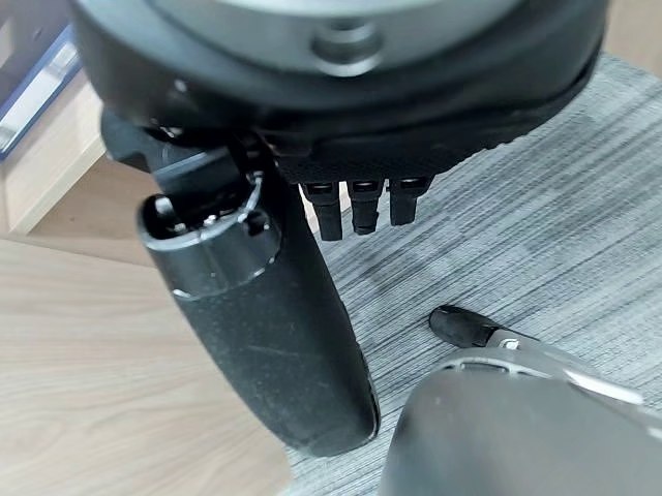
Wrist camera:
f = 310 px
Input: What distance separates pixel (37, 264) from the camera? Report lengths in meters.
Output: Estimated at 0.393 meters.
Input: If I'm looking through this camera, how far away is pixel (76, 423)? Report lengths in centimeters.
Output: Around 37.6 centimeters.
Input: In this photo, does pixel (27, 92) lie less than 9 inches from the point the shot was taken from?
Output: No.
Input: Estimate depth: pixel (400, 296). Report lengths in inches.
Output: 23.7 inches or so.
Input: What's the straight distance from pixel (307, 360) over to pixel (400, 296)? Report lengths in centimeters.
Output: Close to 54.5 centimeters.
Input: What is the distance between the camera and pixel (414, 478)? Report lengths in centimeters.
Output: Estimated at 8.6 centimeters.
